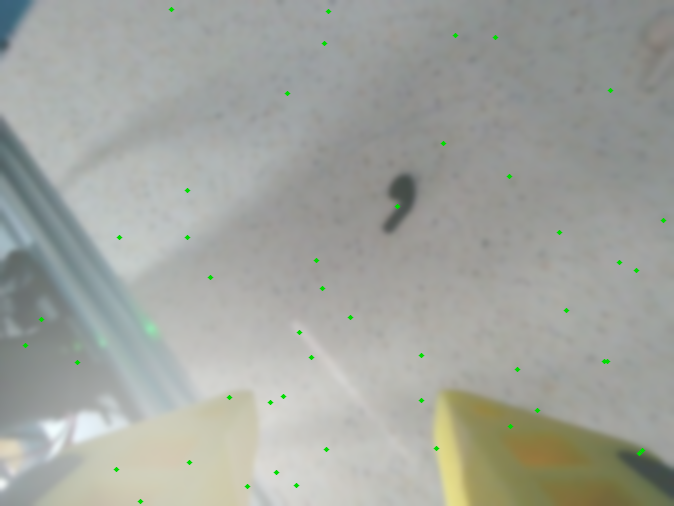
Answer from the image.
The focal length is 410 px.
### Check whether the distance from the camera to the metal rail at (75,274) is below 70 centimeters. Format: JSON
{"value": true}

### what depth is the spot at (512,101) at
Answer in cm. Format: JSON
{"value_cm": 20.9}

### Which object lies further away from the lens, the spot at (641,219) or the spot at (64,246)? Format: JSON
{"value": "spot at (64,246)"}

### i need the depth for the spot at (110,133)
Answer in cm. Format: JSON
{"value_cm": 30.1}

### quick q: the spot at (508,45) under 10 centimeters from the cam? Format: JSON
{"value": false}

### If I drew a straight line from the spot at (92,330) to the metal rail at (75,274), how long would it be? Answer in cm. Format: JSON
{"value_cm": 4.7}

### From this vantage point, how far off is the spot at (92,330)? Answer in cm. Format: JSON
{"value_cm": 30.0}

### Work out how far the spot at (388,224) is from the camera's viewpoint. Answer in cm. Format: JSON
{"value_cm": 22.4}

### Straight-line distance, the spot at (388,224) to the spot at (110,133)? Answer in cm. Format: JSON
{"value_cm": 22.2}

